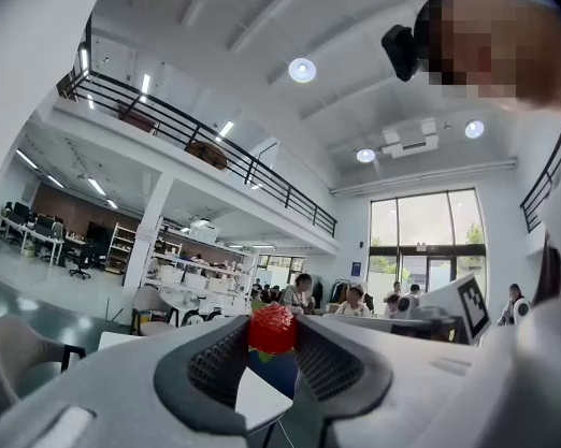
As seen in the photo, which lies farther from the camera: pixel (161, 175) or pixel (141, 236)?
Pixel (161, 175).
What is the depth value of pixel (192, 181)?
8.1 ft.
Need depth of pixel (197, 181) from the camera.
8.2 ft.
